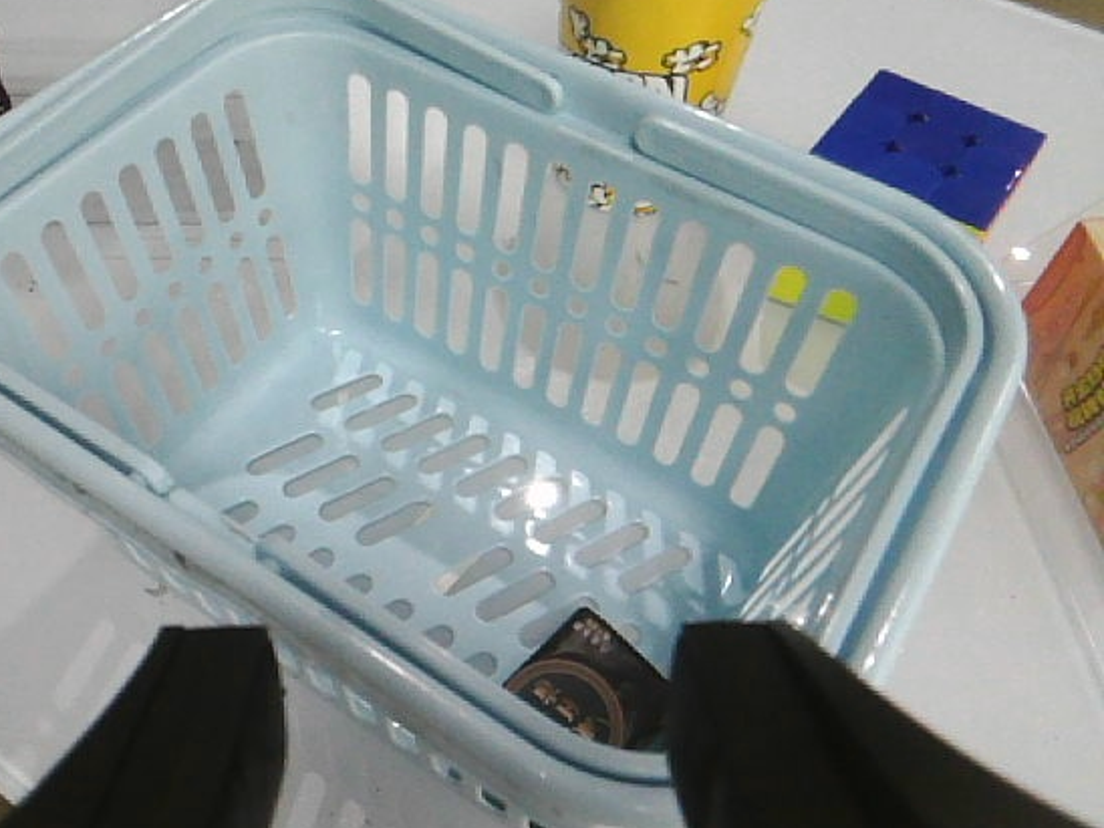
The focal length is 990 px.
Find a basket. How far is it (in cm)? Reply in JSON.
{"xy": [426, 341], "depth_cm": 49.2}
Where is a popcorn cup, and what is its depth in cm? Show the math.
Pixel: (671, 31)
Opposite edges: (561, 41), (748, 41)
Size in pixels = 748 - 561 = 187 px
Physical size ~ 9.3 cm
Depth = focal length * physical size / size in pixels = 990 * 9.3 / 187 = 49.2 cm
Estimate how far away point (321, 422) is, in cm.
48.5
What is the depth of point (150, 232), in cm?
39.8
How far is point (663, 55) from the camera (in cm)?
48.5
